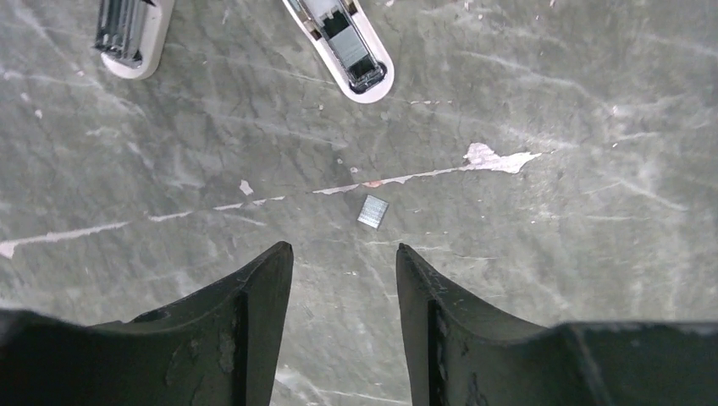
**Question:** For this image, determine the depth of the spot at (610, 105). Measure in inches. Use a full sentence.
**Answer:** From the viewpoint of this photo, the spot at (610, 105) is 6.9 in away.

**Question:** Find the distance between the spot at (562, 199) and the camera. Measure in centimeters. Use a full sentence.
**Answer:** The spot at (562, 199) is at a depth of 18.8 cm.

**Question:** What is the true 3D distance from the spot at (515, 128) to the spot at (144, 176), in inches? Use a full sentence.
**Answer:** The spot at (515, 128) and the spot at (144, 176) sit about 7.9 in from each other.

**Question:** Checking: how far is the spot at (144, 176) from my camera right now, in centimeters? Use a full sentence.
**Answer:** The spot at (144, 176) lies at roughly 20.4 cm from the camera.

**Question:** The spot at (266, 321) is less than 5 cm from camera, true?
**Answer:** No

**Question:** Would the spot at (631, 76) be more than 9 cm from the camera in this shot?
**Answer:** Yes

